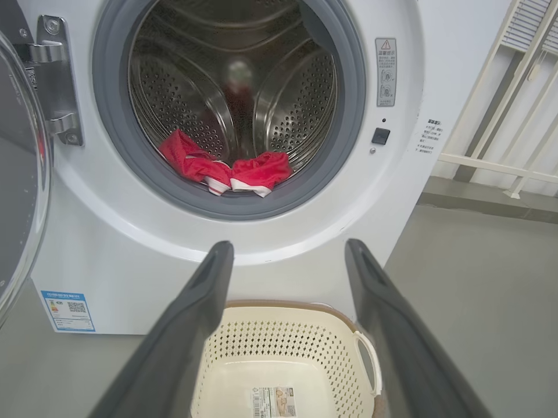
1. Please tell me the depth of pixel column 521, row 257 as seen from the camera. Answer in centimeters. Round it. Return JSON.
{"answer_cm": 110}
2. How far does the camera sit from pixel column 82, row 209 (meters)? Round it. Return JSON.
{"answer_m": 0.40}
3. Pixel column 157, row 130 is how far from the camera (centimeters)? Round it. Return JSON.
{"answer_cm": 47}
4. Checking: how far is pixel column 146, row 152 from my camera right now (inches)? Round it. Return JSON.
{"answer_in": 16}
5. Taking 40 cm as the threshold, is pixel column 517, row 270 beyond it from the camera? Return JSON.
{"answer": true}
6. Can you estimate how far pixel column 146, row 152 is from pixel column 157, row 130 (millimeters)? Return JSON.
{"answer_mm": 82}
